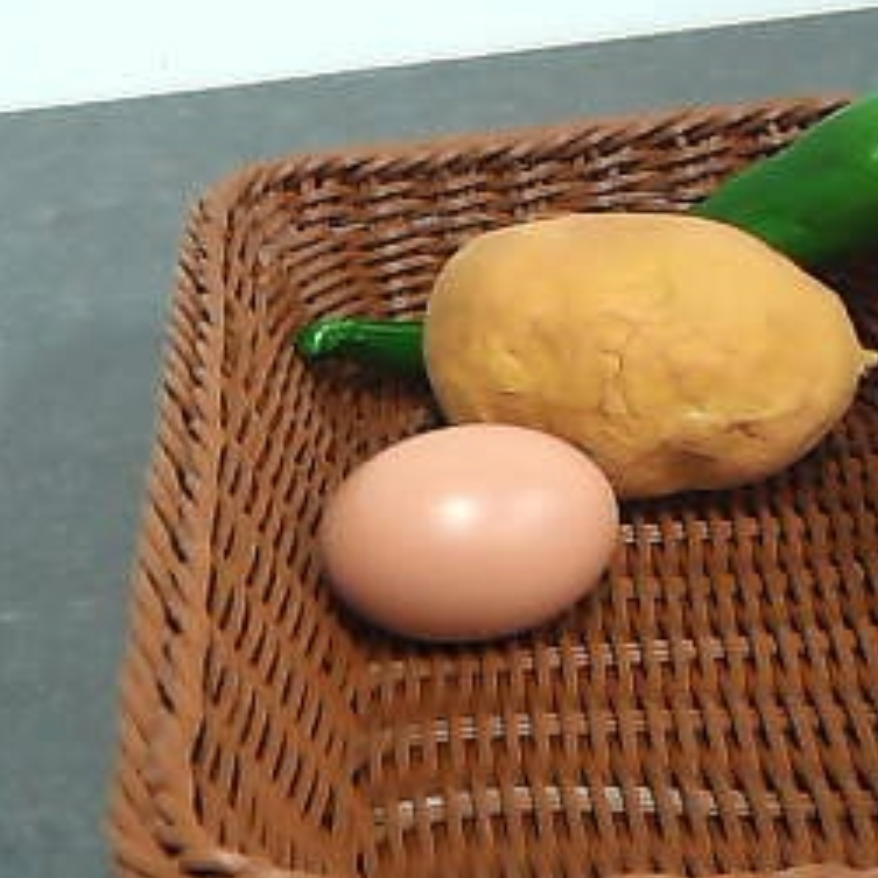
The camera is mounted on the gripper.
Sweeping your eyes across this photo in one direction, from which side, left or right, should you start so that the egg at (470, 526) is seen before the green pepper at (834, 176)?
left
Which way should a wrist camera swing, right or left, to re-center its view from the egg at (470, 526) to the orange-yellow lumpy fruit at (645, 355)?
right
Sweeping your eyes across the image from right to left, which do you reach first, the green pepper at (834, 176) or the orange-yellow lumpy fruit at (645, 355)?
the green pepper
